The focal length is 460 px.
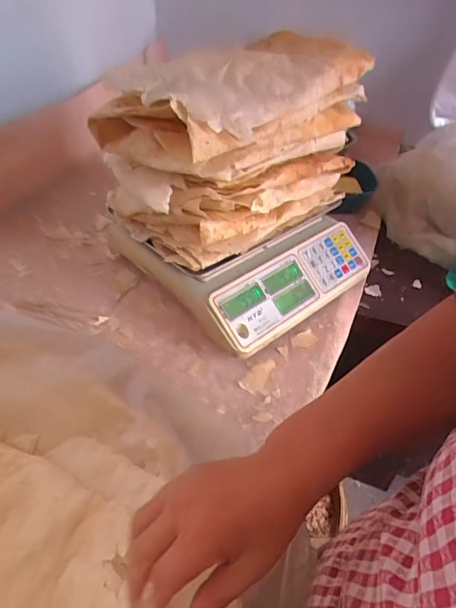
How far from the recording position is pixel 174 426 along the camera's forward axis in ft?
1.521

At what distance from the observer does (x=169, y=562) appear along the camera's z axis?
0.282m

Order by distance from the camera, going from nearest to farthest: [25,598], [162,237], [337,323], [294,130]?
[25,598] → [294,130] → [162,237] → [337,323]

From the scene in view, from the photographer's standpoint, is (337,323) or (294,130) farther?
(337,323)

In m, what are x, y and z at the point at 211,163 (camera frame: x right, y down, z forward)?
(-0.019, -0.161, 0.524)

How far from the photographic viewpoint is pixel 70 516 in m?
0.393

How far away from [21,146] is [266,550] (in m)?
0.924

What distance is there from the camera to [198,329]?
667mm

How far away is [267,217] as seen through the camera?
25.99 inches

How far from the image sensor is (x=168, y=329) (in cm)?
68.9

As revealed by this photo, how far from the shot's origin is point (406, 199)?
94.1 centimetres

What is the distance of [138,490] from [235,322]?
289mm

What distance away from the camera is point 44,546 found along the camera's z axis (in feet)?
1.266

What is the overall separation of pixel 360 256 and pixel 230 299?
272mm

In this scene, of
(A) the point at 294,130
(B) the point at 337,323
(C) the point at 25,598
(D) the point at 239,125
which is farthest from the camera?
(B) the point at 337,323

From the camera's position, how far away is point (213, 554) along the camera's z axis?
11.08 inches

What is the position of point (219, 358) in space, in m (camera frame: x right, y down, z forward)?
(-0.012, 0.078, 0.650)

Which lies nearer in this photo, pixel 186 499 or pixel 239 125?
pixel 186 499

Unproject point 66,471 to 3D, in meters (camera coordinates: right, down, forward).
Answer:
(-0.153, 0.159, 0.433)

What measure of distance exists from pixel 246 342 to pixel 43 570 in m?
0.358

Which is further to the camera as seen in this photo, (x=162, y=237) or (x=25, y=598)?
(x=162, y=237)

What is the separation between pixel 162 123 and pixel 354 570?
1.597ft

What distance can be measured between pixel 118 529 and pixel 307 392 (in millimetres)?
327
